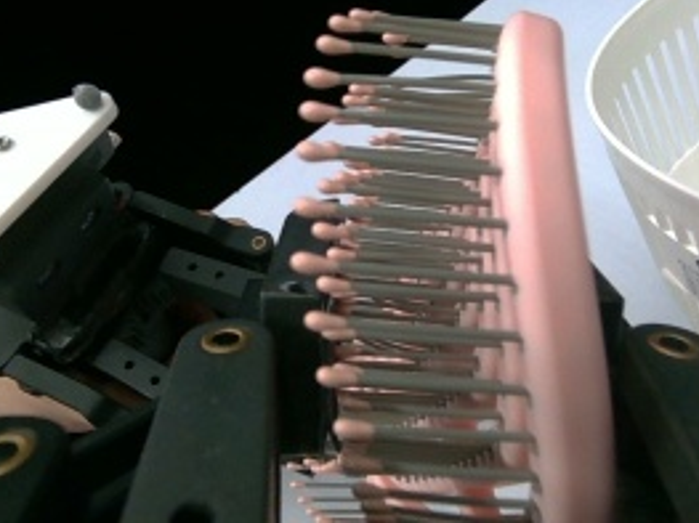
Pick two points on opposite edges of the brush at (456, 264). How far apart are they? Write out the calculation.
True size ~ 3.9 cm
Opposite edges: (293, 263), (590, 266)
Size in the image = sqrt((590 - 293)**2 + (266 - 263)**2) = 297 px
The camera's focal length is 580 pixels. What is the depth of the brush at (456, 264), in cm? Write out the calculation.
Distance from the camera = focal length * true size / size in the image = 580 * 3.9 / 297 = 7.6 cm
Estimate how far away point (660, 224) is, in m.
0.168
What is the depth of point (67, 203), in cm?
15.7
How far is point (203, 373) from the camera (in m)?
0.067
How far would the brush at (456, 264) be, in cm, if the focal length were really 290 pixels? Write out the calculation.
Distance from the camera = focal length * true size / size in the image = 290 * 3.9 / 297 = 3.8 cm
